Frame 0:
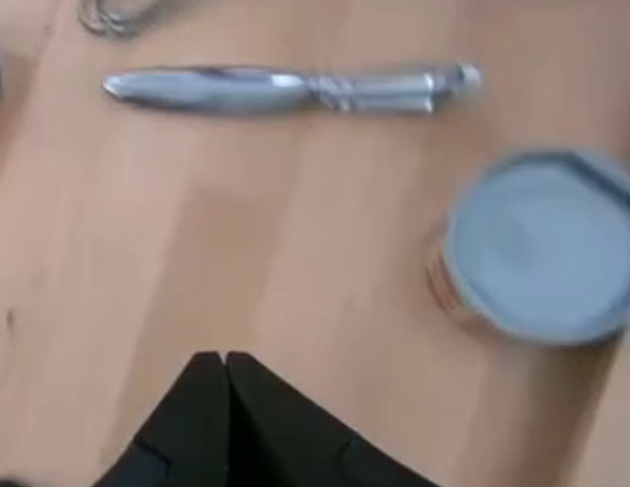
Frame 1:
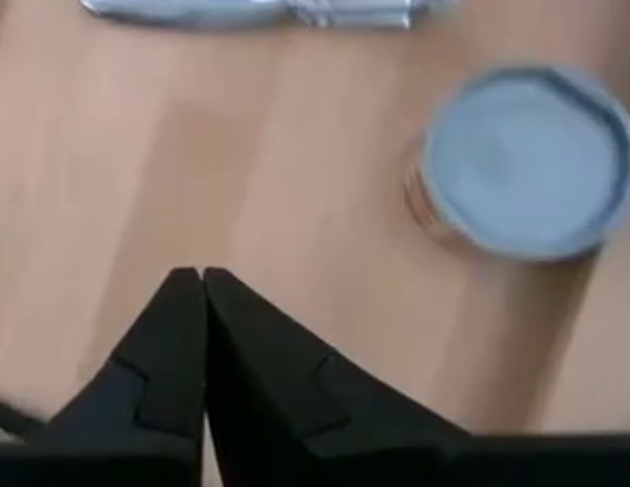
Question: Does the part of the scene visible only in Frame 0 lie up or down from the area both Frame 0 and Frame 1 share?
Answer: up

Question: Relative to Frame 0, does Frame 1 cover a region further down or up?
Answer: down

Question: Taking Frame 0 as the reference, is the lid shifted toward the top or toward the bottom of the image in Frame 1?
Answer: toward the top

